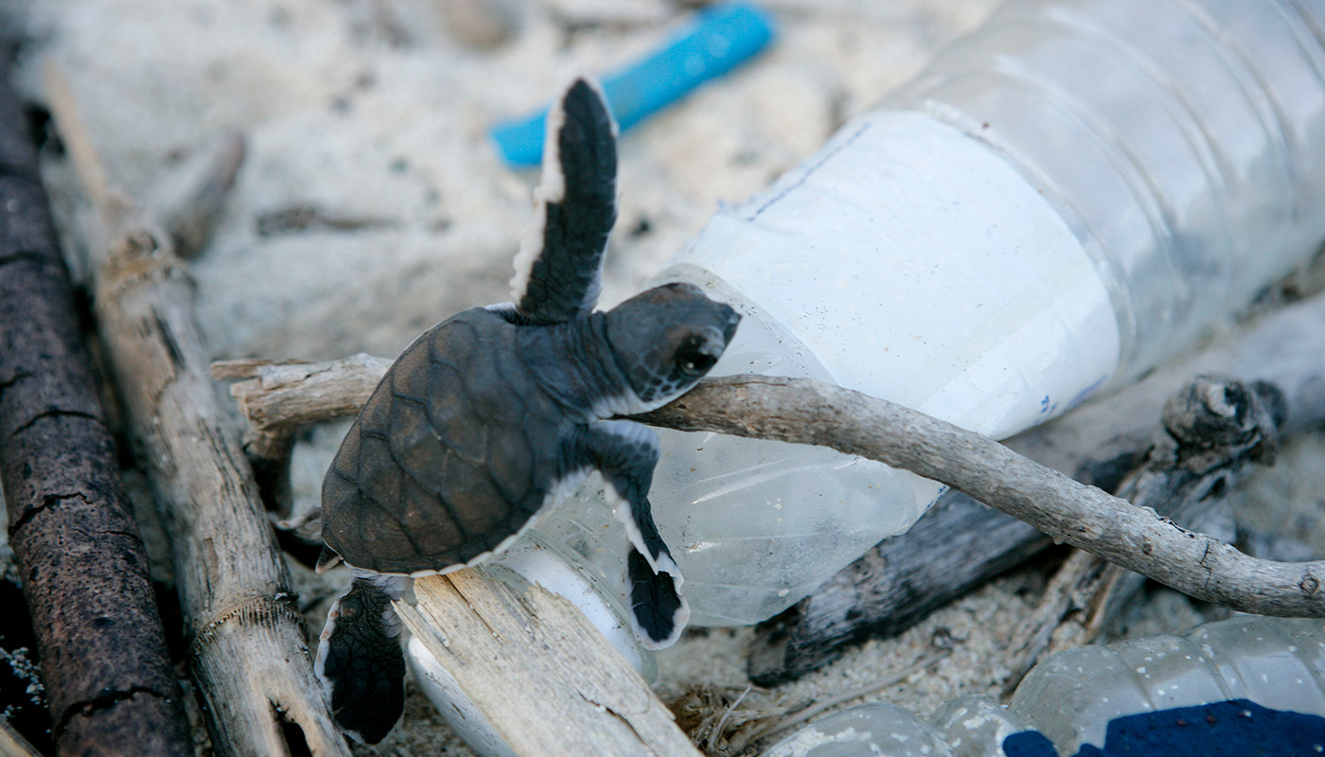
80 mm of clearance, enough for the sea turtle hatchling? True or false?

true

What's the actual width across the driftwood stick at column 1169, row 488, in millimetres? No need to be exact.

13

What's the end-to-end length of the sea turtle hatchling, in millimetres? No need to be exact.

90

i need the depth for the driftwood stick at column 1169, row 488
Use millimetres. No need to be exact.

163

